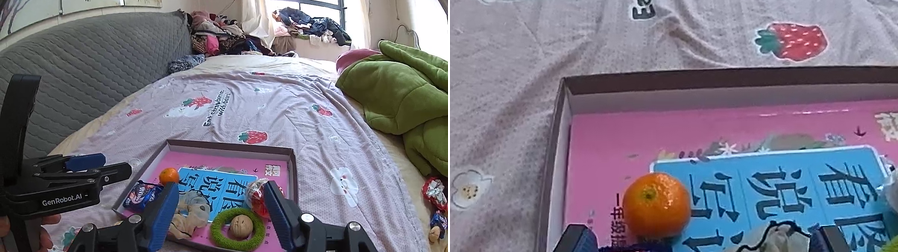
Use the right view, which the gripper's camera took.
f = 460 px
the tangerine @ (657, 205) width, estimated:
40 mm.
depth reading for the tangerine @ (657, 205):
256 mm.
